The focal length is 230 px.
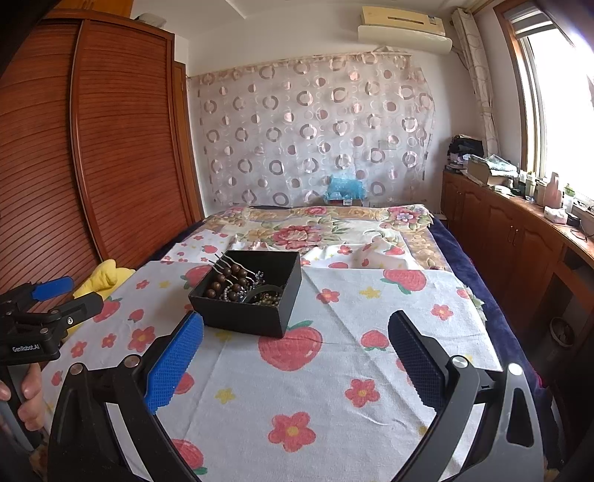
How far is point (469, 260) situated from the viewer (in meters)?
0.830

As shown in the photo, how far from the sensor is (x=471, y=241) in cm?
135.6

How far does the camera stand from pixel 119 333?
0.920ft

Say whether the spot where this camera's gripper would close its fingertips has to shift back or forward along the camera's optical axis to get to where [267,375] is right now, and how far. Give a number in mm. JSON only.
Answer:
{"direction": "forward", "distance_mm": 98}

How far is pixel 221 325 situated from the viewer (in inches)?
11.38

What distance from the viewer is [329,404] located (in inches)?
7.45

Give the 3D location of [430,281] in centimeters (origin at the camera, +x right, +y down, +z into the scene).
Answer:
(22.7, 5.4, 33.5)

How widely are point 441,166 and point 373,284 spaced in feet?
6.766

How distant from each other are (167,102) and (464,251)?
7.679 feet

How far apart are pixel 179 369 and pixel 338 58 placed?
2283 mm

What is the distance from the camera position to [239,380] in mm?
223

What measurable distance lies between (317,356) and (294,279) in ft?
0.396

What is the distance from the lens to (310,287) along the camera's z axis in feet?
1.189

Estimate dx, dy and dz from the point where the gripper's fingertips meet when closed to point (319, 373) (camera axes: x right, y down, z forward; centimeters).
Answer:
(2.5, 9.9, 9.6)

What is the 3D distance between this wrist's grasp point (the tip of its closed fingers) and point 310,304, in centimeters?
20.6

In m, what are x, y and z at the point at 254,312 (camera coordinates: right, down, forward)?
(-0.048, 0.073, 0.259)

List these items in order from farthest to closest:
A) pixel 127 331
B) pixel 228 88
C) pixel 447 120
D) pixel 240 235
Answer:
1. pixel 228 88
2. pixel 447 120
3. pixel 240 235
4. pixel 127 331

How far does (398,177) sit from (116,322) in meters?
2.165

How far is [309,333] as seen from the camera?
0.280 m

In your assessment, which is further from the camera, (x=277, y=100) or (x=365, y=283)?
(x=277, y=100)

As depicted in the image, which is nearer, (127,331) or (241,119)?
(127,331)

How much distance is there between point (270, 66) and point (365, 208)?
1596mm

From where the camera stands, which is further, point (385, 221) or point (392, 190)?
point (392, 190)

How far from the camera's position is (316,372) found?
8.94 inches

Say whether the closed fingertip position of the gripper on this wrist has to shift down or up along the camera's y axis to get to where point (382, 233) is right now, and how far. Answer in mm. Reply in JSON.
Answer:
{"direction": "up", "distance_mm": 126}

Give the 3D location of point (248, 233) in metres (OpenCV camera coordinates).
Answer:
(-0.266, -0.093, 1.279)

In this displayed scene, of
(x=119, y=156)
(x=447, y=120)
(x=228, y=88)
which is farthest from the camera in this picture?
(x=228, y=88)
